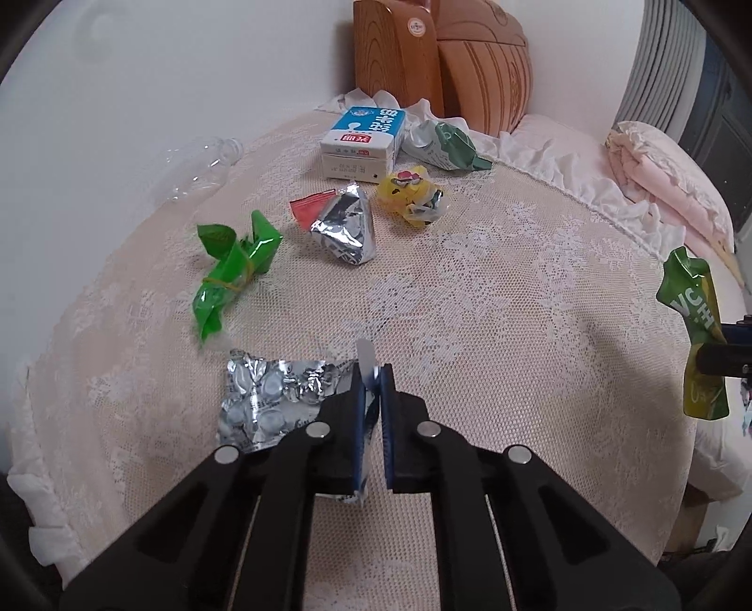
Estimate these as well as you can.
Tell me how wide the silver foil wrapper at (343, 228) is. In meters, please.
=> approximately 0.043 meters
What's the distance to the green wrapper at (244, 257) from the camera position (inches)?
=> approximately 6.1 inches
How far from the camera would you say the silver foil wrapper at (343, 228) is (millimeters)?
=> approximately 187 millimeters
